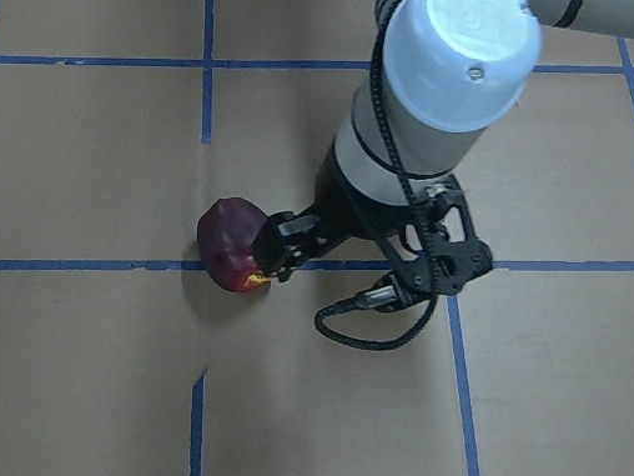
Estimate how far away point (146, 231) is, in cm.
86.5
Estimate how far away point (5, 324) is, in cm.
81.6
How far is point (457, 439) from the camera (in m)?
0.781
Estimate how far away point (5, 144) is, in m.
0.909
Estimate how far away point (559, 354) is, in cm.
82.7
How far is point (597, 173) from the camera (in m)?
0.926
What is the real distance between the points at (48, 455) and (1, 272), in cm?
18.0
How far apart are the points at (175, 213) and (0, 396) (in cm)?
23.5
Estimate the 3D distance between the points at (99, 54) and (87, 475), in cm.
44.3
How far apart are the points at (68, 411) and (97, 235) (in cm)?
17.1
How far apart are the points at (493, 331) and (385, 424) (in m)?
0.140
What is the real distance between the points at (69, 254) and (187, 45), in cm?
27.4
